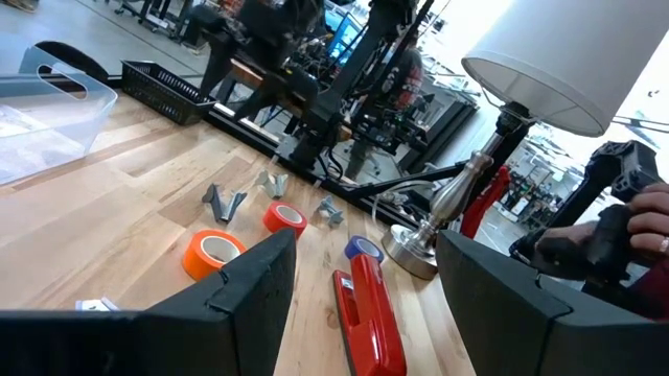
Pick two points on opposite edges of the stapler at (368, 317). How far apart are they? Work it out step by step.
Actual span: about 6.3 cm
Opposite edges: (340, 324), (393, 312)
Span in the image = sqrt((393 - 340)^2 + (324 - 312)^2) = 54 px
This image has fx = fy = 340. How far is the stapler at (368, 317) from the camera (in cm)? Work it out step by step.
Distance from the camera = focal length * actual span / span in the image = 340 * 6.3 / 54 = 39.7 cm
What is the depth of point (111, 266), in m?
0.295
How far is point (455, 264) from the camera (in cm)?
9.2
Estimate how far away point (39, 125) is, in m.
0.407
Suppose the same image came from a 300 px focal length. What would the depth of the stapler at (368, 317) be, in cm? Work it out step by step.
Distance from the camera = focal length * actual span / span in the image = 300 * 6.3 / 54 = 35.0 cm
